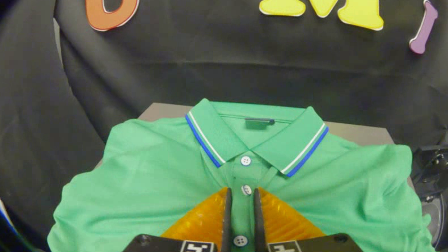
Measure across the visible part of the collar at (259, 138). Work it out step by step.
Actual size ≈ 12.2 cm
Endpoints: (193, 133), (319, 143)
Size in pixels = √((319 − 193)² + (143 − 133)²) = 126 px
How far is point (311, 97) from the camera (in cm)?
54.1
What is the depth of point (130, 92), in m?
0.579
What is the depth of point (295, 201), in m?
0.123
